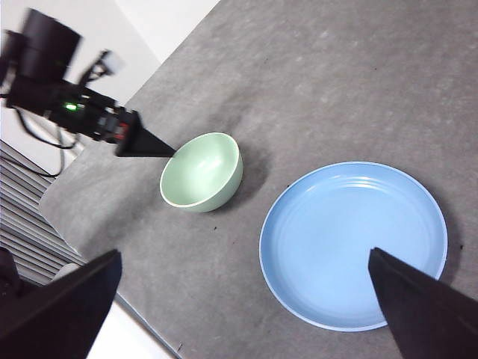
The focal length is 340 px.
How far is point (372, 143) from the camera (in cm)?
45.3
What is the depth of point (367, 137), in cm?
46.2
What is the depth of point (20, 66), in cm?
39.6
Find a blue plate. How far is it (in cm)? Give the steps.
Location: (347, 209)
Opposite edges: (282, 304), (418, 183)
Size in pixels = √((418 - 282)² + (304 - 183)²) = 182 px
Physical size ≈ 19.6 cm
Distance from the camera = focal length × physical size / size in pixels = 340 × 19.6 / 182 = 36.6 cm
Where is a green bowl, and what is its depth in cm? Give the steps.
Location: (202, 176)
Opposite edges: (173, 205), (235, 142)
Size in pixels = √((235 - 173)² + (205 - 142)²) = 88 px
Physical size ≈ 13.0 cm
Distance from the camera = focal length × physical size / size in pixels = 340 × 13.0 / 88 = 50.2 cm
